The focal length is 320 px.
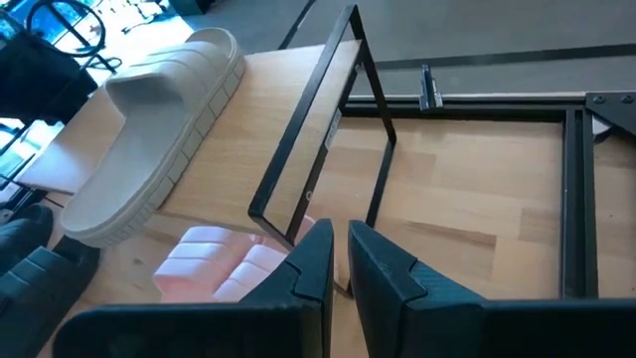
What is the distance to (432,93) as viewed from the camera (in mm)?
383

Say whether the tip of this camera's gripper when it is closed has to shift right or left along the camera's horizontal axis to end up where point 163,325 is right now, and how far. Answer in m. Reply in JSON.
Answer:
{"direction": "left", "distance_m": 0.027}

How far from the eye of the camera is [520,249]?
28.9 centimetres

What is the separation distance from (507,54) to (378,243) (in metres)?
1.83

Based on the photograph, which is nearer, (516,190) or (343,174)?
(516,190)

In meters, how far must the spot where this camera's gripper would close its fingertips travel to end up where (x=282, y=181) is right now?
0.10

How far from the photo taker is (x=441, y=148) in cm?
37.6

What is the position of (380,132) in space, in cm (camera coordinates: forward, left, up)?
(41.9, -8.2, 5.9)

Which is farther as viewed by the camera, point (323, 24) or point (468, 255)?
point (323, 24)

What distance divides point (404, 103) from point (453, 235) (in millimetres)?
181

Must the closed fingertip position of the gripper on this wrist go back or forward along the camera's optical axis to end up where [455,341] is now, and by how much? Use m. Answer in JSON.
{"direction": "back", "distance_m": 0.068}

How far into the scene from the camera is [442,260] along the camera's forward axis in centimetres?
30.7

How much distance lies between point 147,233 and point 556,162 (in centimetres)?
52.5

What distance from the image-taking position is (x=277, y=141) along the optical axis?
0.842 feet

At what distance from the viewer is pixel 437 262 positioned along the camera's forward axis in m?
0.31

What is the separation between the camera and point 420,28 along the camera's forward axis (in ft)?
6.18

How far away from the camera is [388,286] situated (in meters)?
0.07

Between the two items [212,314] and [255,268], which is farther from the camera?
[255,268]

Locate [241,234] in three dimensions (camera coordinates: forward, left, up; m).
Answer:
(0.353, 0.082, -0.061)

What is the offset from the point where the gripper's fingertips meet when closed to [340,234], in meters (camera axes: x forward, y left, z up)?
(0.251, -0.016, -0.043)

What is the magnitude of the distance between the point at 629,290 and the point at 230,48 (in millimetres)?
393

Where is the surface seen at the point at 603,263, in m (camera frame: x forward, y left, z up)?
(0.255, -0.230, -0.067)

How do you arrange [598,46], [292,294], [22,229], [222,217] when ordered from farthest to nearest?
[598,46], [22,229], [222,217], [292,294]

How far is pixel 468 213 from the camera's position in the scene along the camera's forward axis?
324 millimetres

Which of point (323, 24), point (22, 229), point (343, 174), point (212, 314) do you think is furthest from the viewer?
point (323, 24)

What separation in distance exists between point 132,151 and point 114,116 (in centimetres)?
12.4

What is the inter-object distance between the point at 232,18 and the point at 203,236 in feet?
9.90
